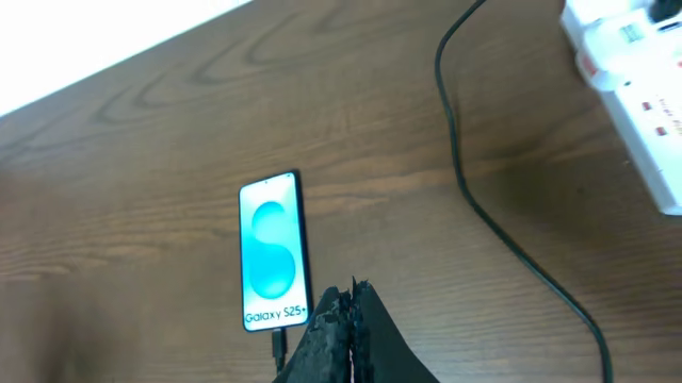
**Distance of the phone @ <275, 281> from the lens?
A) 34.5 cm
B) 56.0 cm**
A)

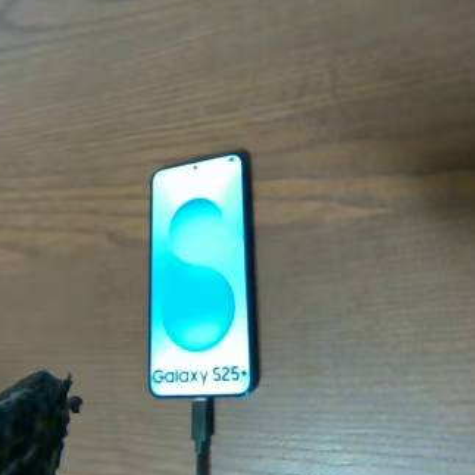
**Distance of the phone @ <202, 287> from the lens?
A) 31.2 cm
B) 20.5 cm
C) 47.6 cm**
A)

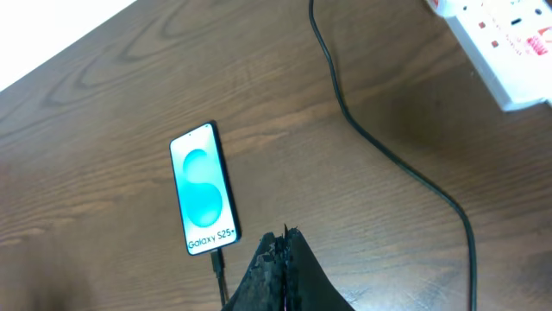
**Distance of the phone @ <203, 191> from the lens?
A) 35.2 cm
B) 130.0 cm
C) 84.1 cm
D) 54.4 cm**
A)

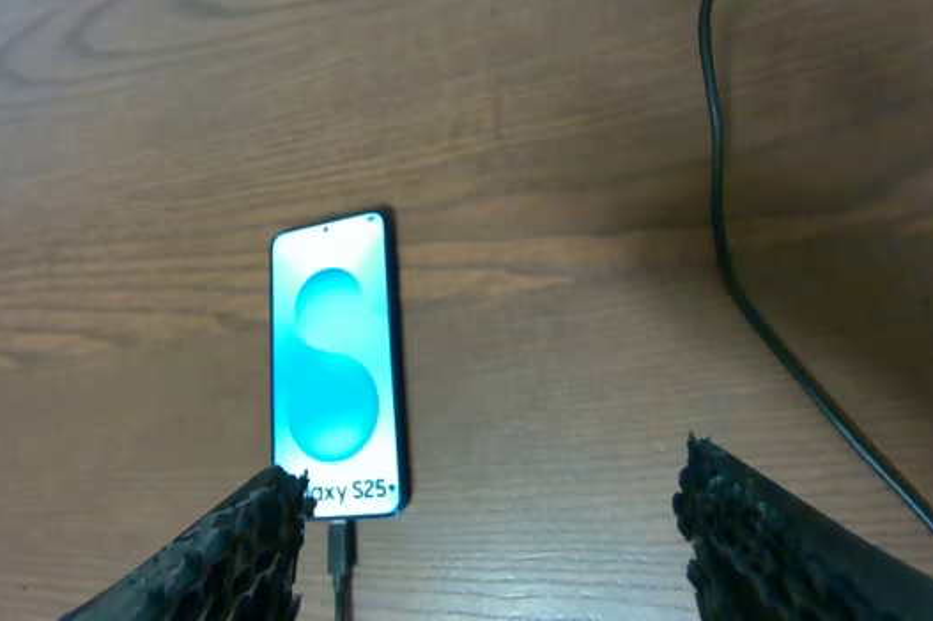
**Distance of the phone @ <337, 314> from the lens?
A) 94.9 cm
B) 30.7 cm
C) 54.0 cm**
B)

